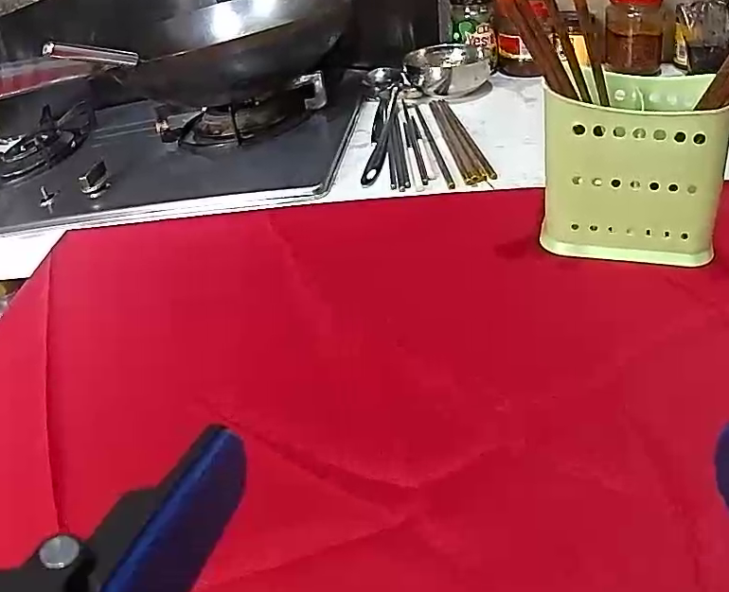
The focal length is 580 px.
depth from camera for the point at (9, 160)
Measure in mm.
802

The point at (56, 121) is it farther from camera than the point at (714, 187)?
Yes

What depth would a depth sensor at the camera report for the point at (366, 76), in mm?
810

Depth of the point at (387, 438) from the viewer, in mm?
331

